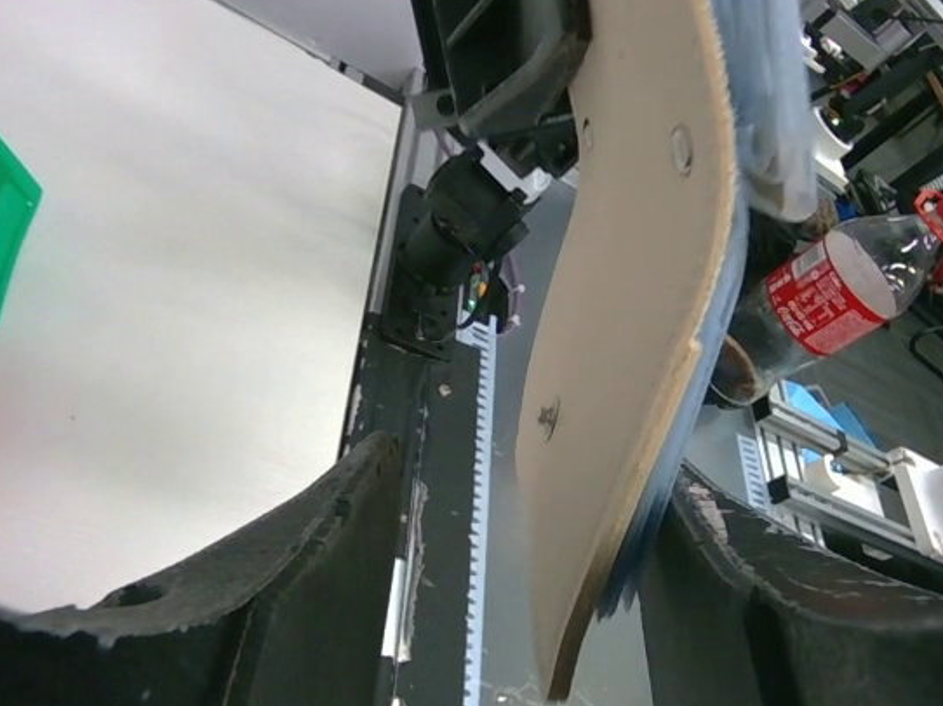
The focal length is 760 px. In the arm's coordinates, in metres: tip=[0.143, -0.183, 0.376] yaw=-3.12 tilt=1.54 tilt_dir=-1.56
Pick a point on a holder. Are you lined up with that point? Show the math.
Holder: pixel (625, 282)
Going straight down, the gripper lands at: (512, 447)
Gap right in the image ≈ -0.009 m, ignoring height (the point only appears right of the landing spot because of the viewpoint)
Gap up in the image ≈ 0.002 m
Image right, in the arm's axes = (cos(yaw), sin(yaw)) = (cos(-3.12), sin(-3.12)) = (-1.000, -0.022)
Image up, in the arm's axes = (-sin(yaw), cos(yaw)) = (0.022, -1.000)
Move = gap right * image right + gap up * image up = -0.009 * (-1.000, -0.022) + 0.002 * (0.022, -1.000) = (0.009, -0.002) m
New position = tip + move = (0.143, -0.183) + (0.009, -0.002) = (0.152, -0.185) m
Length of the move = sqrt(0.009^2 + (-0.002)^2) = 0.009 m
Lined up (within 0.02 m)? 0.009 < 0.02, so yes
